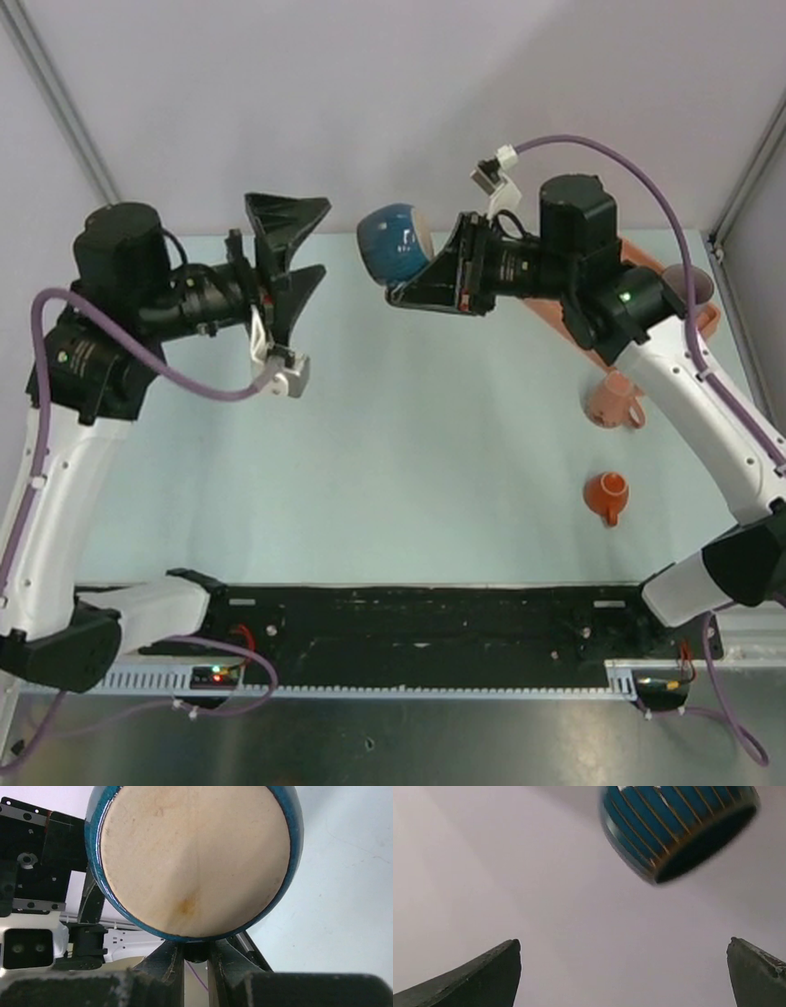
Q1. Compute the lateral displacement of the mug @ <675, 804> from the center of the fingertips. Measure in inches. Format: JSON Positive means right.
A1. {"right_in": 1.0}

Q2. How far is the mug @ <675, 804> beyond where the jaws currently end, along the gripper axis? Measure in inches. Format: JSON
A2. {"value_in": 2.7}

